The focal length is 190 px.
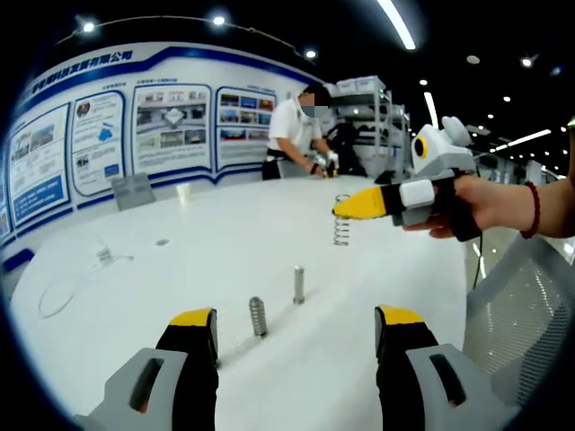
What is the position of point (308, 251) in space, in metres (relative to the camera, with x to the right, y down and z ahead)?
(0.033, 0.065, 0.387)

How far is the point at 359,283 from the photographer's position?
284 millimetres

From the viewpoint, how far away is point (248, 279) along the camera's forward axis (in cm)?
29.6

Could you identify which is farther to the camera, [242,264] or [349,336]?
[242,264]

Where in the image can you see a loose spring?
(340,220)

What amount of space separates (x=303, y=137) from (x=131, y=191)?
5.385 feet

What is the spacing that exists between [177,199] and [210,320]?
37.88 inches

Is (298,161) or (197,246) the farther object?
(298,161)

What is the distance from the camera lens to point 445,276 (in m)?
0.27

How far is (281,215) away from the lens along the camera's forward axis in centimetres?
61.4

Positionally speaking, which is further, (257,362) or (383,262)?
(383,262)

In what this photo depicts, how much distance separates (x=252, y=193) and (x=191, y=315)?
0.88m

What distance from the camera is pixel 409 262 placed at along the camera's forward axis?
329 mm

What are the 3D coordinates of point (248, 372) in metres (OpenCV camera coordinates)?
(-0.044, 0.153, 0.143)

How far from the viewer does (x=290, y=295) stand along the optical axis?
262 mm

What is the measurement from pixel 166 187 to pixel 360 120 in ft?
11.92

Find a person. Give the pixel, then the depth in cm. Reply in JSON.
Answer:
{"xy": [293, 136], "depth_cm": 142.9}

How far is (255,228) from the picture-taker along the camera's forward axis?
1.654ft

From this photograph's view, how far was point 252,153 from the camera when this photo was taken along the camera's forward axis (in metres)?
2.48
